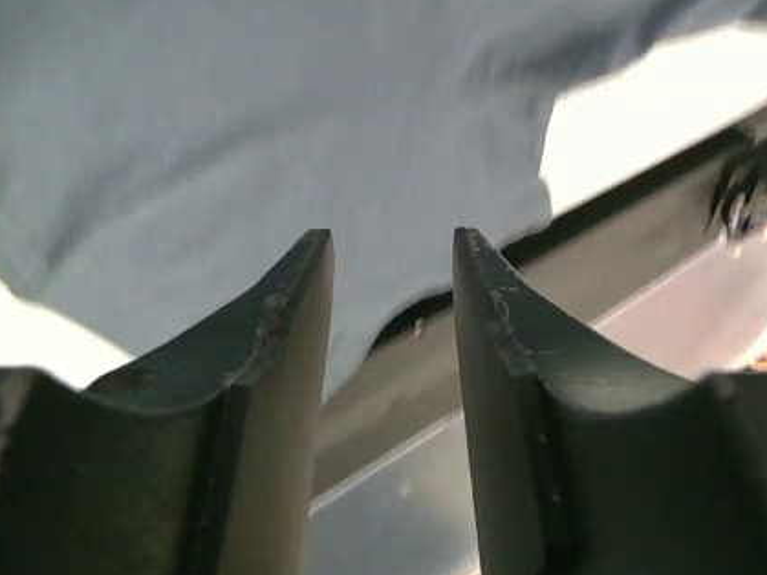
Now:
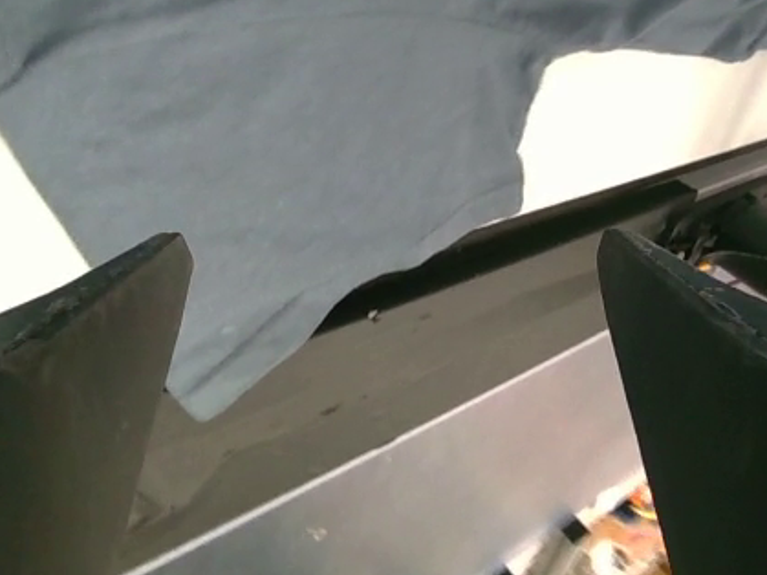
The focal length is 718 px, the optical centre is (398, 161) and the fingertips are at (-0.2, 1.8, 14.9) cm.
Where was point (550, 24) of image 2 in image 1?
[551, 67]
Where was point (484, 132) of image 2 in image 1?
[499, 169]
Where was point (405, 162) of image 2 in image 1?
[422, 213]
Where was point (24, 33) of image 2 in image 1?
[42, 240]
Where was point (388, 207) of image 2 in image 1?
[415, 250]
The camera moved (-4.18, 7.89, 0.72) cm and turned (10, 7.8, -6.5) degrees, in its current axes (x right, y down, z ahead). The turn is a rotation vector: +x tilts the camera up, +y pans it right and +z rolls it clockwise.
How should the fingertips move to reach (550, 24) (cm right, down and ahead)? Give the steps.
Match in image 1: (551, 67)
Lens distortion: small
Without the rotation = (551, 67) rotated by (-10, -7.8, 6.5) degrees = (453, 205)
Parallax in y = 205 - 24 = 181 px
Pixels from centre = 205 - 161 = 44 px
Depth = (focal length · move down - pixels from centre · move ahead) / parallax = (718 · 7.89 - 44 · 0.72) / 181 = (5665.02 - 31.68) / 181 = 5633.34 / 181 = 31.1 cm
Right of the camera = (x - centre x) · depth / focal length = (550 - 398) · 31.1 / 718 = 6.6 cm
Down from the camera = (y - centre y) · depth / focal length = (24 - 161) · 31.1 / 718 = -5.9 cm
From the fingertips = (right, down, depth) - fingertips = (6.6, -5.9, 31.1) - (-0.2, 1.8, 14.9) = (6.8, -7.7, 16.2) cm
Would the fingertips close on that exact spot? no
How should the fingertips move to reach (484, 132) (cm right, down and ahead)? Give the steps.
Match in image 1: (499, 169)
Lens distortion: small
Without the rotation = (499, 169) rotated by (-10, -7.8, 6.5) degrees = (393, 301)
Parallax in y = 301 - 132 = 169 px
Pixels from centre = 301 - 161 = 140 px
Depth = (focal length · move down - pixels from centre · move ahead) / parallax = (718 · 7.89 - 140 · 0.72) / 169 = (5665.02 - 100.8) / 169 = 5564.22 / 169 = 32.9 cm
Right of the camera = (x - centre x) · depth / focal length = (484 - 398) · 32.9 / 718 = 3.9 cm
Down from the camera = (y - centre y) · depth / focal length = (132 - 161) · 32.9 / 718 = -1.3 cm
From the fingertips = (right, down, depth) - fingertips = (3.9, -1.3, 32.9) - (-0.2, 1.8, 14.9) = (4.1, -3.1, 18.0) cm
Would the fingertips close on that exact spot? no
